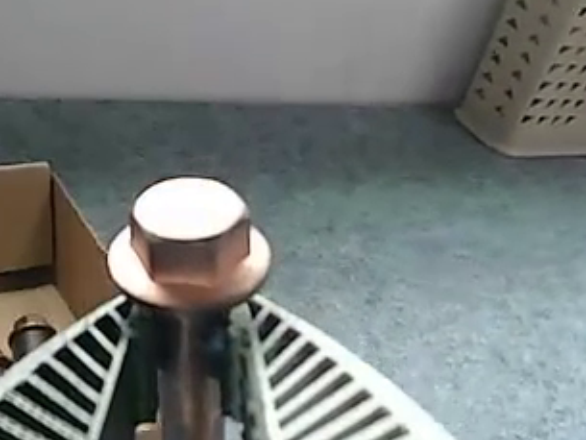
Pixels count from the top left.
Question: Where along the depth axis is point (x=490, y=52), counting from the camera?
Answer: 27.8 in

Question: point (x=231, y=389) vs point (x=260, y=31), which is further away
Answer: point (x=260, y=31)

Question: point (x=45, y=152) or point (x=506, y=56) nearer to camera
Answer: point (x=45, y=152)

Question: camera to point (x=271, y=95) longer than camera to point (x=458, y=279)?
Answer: yes

